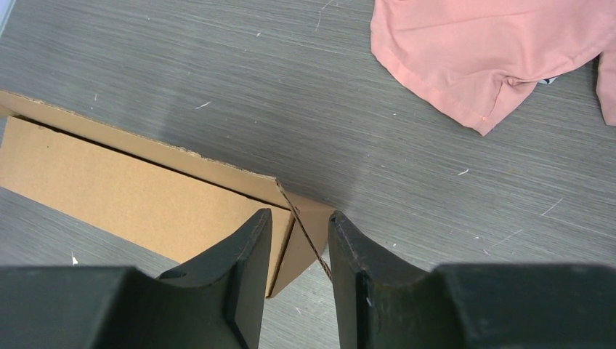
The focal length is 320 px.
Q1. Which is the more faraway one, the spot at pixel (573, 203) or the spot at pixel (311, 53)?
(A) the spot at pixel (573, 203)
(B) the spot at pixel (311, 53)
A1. (B)

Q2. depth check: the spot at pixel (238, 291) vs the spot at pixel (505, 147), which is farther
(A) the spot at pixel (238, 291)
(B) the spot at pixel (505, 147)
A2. (B)

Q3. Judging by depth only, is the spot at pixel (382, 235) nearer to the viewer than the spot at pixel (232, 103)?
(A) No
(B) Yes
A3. (B)

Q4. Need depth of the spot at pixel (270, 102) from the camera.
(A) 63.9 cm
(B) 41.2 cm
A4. (B)

